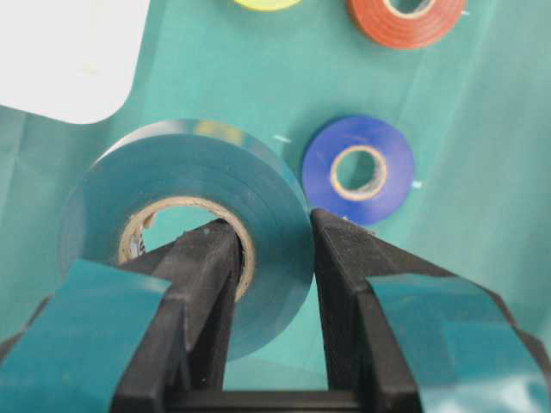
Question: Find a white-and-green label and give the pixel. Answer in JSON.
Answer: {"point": null}

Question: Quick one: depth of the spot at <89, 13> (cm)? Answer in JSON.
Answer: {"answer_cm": 34.9}

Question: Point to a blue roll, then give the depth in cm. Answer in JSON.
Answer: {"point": [357, 169], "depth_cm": 38.5}

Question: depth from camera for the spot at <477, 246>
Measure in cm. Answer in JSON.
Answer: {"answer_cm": 40.8}

